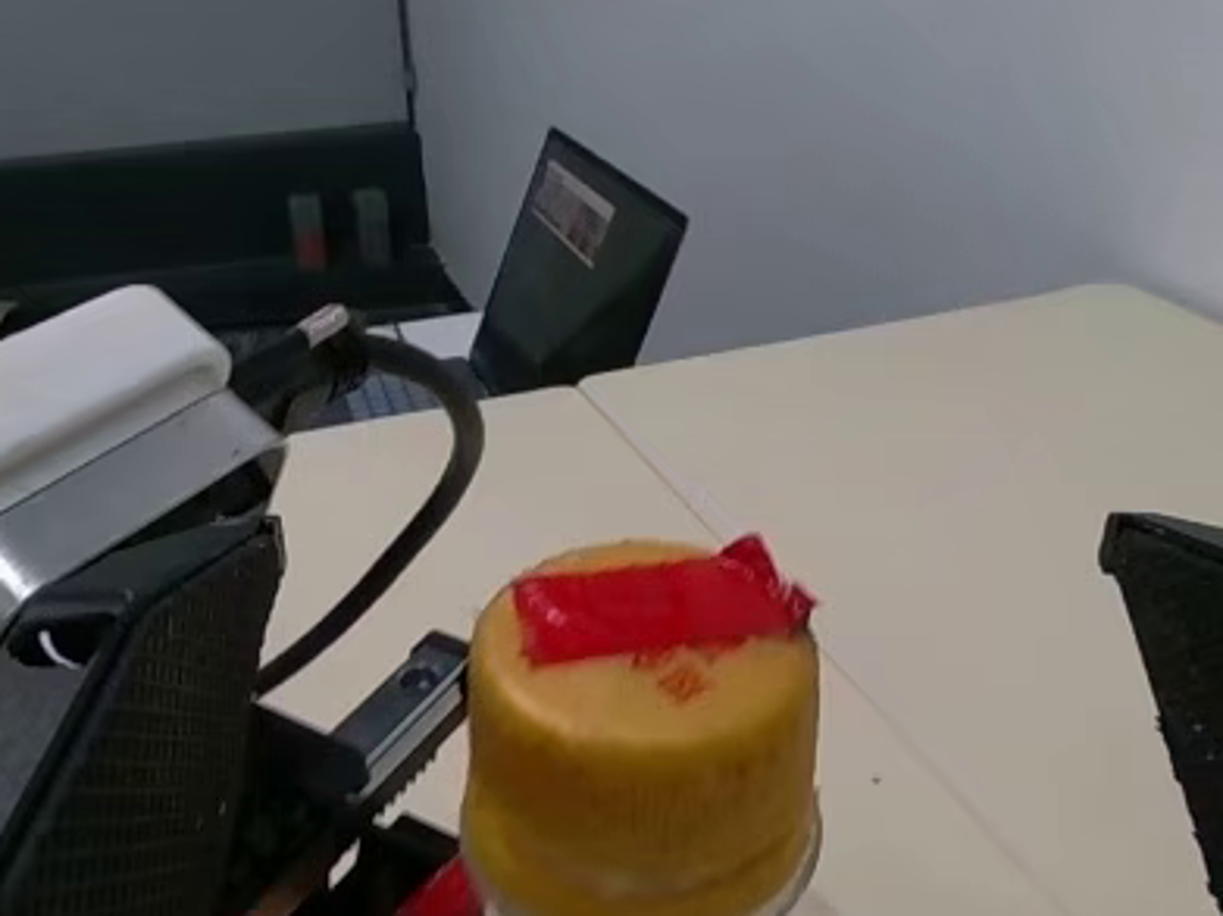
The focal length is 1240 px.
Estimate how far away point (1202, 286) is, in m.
0.77
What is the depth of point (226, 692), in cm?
9.0
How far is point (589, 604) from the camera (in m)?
0.10
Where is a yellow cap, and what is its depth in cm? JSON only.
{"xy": [636, 811], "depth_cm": 9.2}
